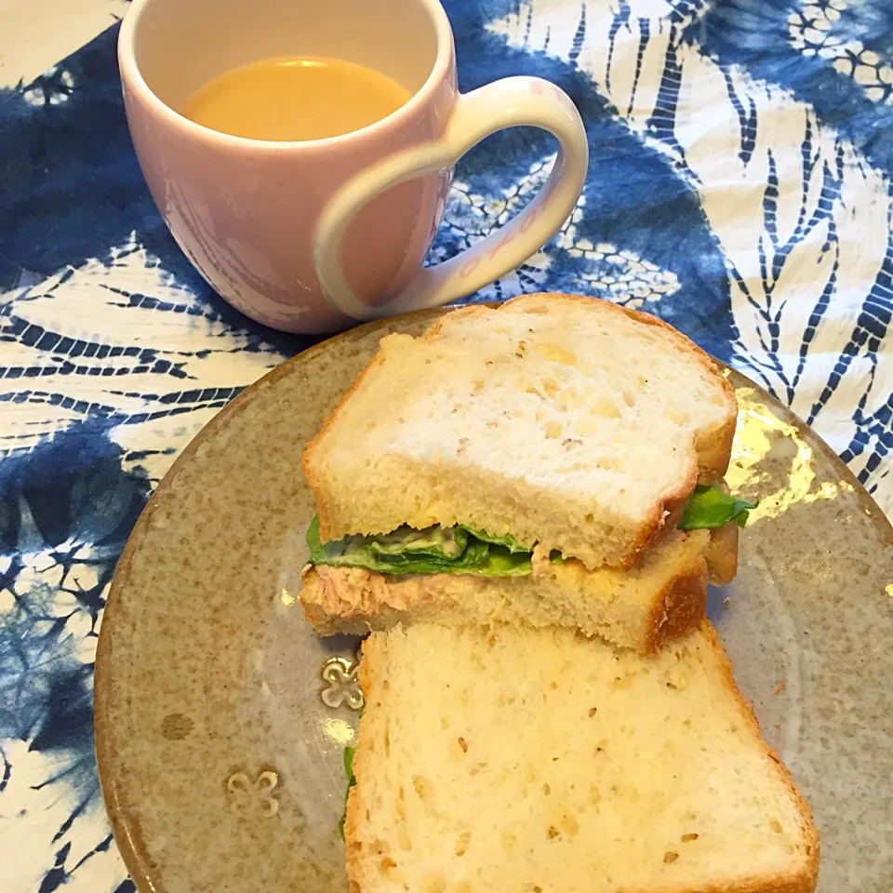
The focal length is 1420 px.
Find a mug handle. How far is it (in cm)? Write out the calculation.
Location: (444, 155)
Endpoints: (326, 297), (578, 113)
Size in pixels = sqrt((578 - 326)^2 + (297 - 113)^2) = 312 px
Real size: about 8.4 cm
Depth = focal length * real size / size in pixels = 1420 * 8.4 / 312 = 38.2 cm
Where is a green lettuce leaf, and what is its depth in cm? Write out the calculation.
Location: (482, 544)
Endpoints: (311, 563), (753, 507)
Size in pixels = sqrt((753 - 311)^2 + (563 - 507)^2) = 446 px
Real size: about 11.7 cm
Depth = focal length * real size / size in pixels = 1420 * 11.7 / 446 = 37.3 cm
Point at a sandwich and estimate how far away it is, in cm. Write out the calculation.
Location: (527, 477)
Endpoints: (319, 507), (728, 451)
Size in pixels = sqrt((728 - 319)^2 + (507 - 451)^2) = 413 px
Real size: about 10.8 cm
Depth = focal length * real size / size in pixels = 1420 * 10.8 / 413 = 37.1 cm
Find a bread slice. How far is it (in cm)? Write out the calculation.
Location: (539, 598)
Endpoints: (304, 606), (732, 576)
Size in pixels = sqrt((732 - 304)^2 + (606 - 576)^2) = 429 px
Real size: about 11.0 cm
Depth = focal length * real size / size in pixels = 1420 * 11.0 / 429 = 36.4 cm
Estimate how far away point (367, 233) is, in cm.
38.3
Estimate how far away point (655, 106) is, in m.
0.50
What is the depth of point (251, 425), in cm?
39.2
